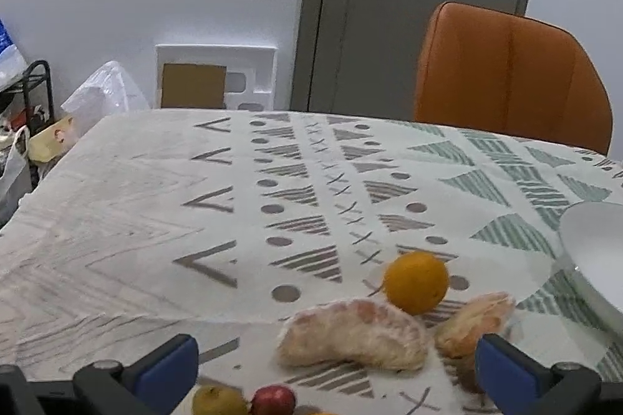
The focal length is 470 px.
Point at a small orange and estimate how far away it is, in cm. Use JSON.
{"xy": [415, 281], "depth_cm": 28.8}
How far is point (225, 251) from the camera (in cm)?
32.1
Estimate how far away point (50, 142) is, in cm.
147.6
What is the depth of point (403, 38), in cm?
170.7
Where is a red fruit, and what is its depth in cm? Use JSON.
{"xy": [273, 405], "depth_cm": 21.0}
